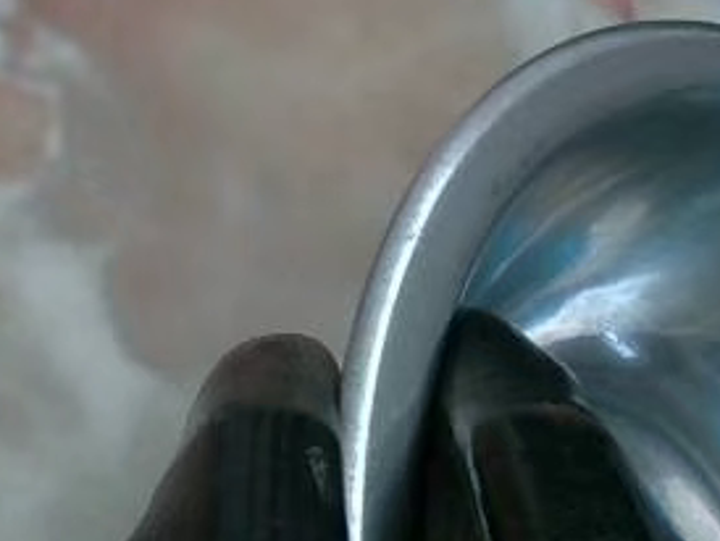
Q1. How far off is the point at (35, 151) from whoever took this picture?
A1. 15.1 centimeters

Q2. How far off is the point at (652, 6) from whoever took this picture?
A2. 22.5 centimeters

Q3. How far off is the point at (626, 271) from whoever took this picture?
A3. 14.1 centimeters

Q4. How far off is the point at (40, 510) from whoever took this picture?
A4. 12.5 centimeters

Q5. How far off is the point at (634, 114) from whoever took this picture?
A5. 11.0 centimeters

